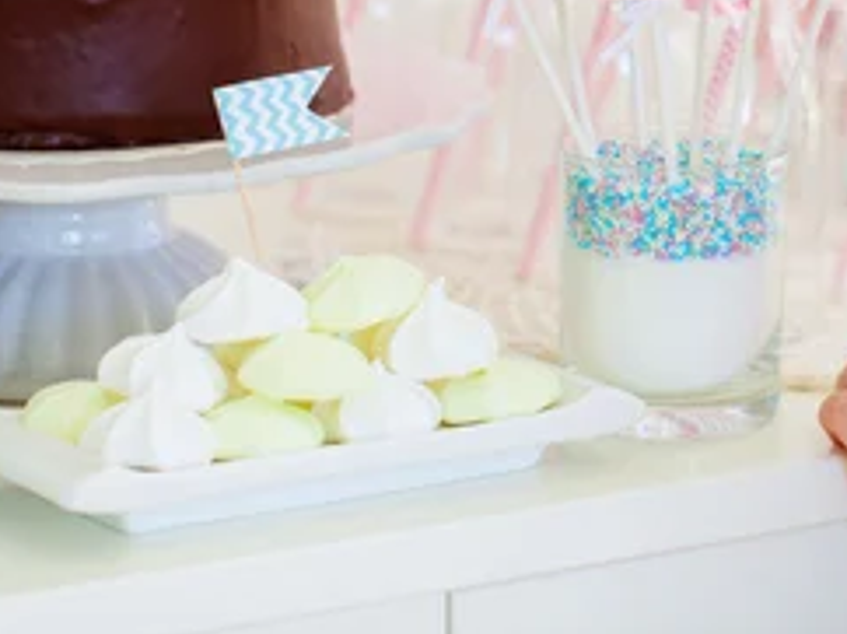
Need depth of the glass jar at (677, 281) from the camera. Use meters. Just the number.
1.42
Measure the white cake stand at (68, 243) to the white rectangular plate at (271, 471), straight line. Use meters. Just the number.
0.20
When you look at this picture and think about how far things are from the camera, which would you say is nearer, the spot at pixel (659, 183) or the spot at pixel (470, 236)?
spot at pixel (659, 183)
